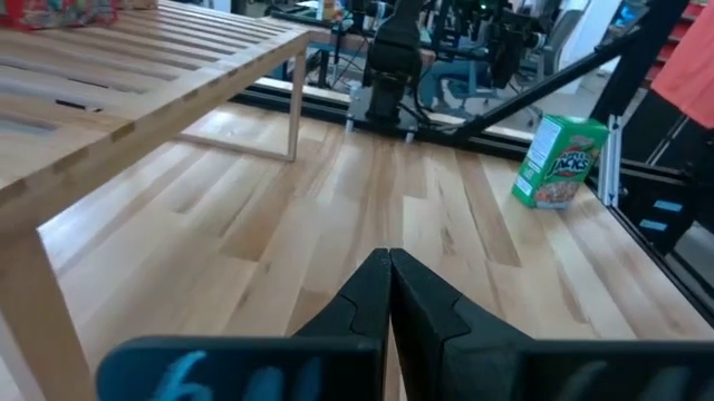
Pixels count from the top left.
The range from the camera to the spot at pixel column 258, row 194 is 16.3 in.
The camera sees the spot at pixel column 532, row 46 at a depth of 52.3 in.
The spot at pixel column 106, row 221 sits 13.1 in from the camera.
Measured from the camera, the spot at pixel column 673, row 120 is 99.3 in away.
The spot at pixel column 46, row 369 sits 5.0 in from the camera.
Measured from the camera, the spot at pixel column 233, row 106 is 24.6 in away.
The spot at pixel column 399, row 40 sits 22.2 in from the camera.
